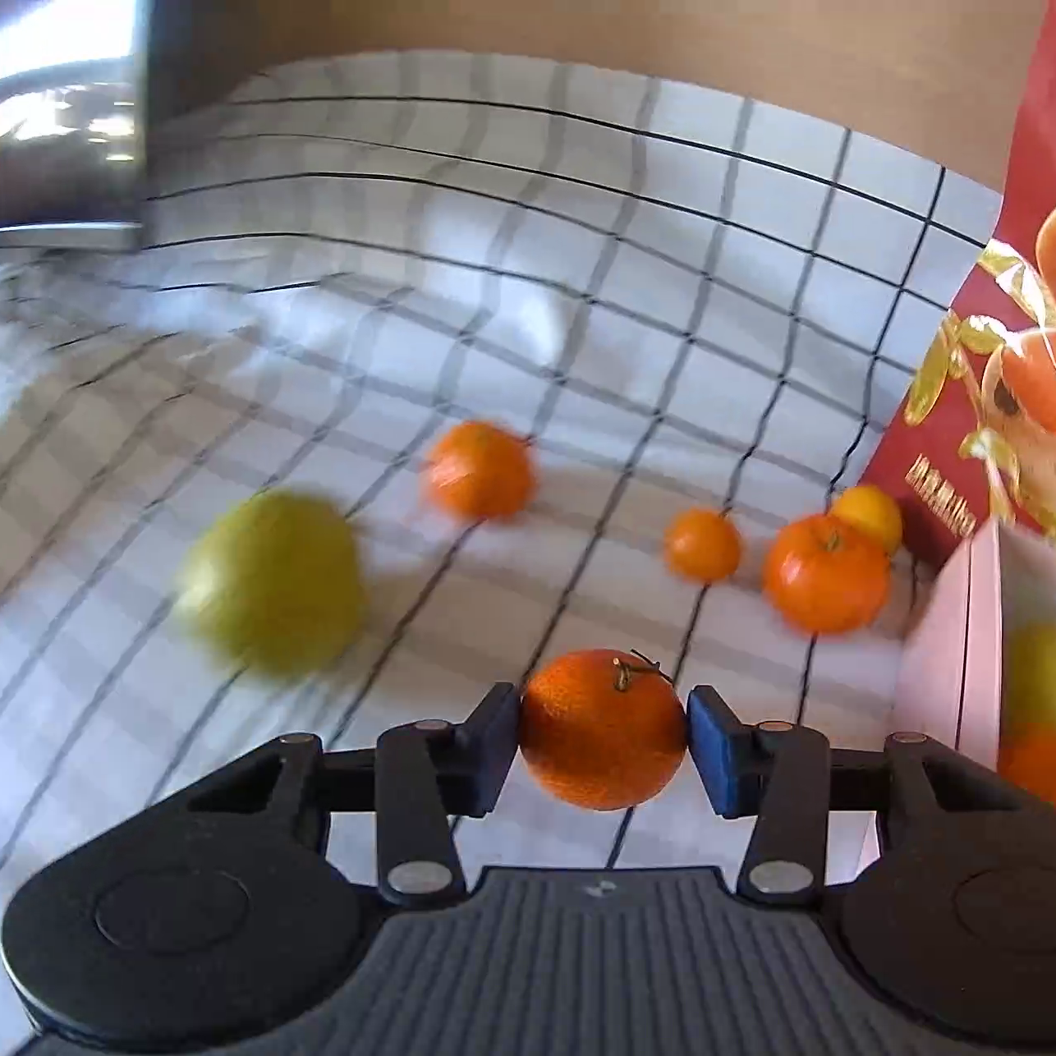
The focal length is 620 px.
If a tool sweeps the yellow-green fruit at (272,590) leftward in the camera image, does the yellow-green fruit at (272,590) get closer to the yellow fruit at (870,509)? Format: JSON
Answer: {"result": "no"}
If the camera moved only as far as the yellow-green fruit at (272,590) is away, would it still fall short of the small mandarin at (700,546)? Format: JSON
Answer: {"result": "yes"}
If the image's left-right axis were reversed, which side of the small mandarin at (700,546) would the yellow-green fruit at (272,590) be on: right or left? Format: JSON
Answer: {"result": "right"}
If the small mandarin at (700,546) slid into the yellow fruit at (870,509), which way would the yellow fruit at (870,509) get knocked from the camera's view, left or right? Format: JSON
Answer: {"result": "right"}
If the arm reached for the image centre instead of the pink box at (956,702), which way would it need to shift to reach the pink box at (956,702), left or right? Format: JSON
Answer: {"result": "right"}
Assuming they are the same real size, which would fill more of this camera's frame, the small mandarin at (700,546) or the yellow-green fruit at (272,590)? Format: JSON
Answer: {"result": "the yellow-green fruit"}
